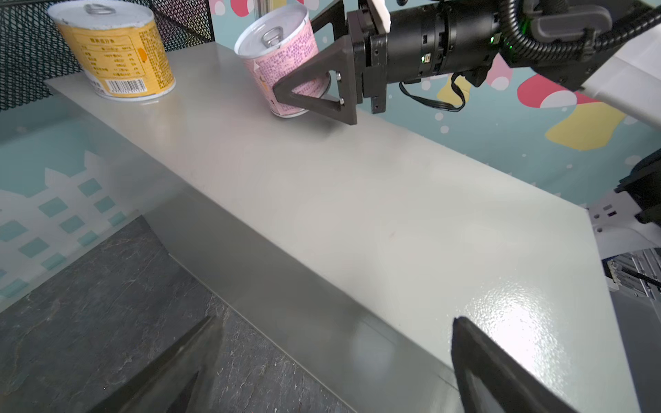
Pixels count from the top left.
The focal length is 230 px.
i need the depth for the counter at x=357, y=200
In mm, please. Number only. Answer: 196
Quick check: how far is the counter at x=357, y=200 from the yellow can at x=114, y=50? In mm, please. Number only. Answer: 250
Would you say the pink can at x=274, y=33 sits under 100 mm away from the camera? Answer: No.
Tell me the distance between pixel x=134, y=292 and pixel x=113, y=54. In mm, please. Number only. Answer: 415
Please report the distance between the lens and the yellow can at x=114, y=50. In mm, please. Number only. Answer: 206
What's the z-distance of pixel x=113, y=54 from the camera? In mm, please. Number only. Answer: 207
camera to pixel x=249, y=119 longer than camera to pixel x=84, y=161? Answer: No.
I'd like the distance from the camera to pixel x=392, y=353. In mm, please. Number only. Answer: 158
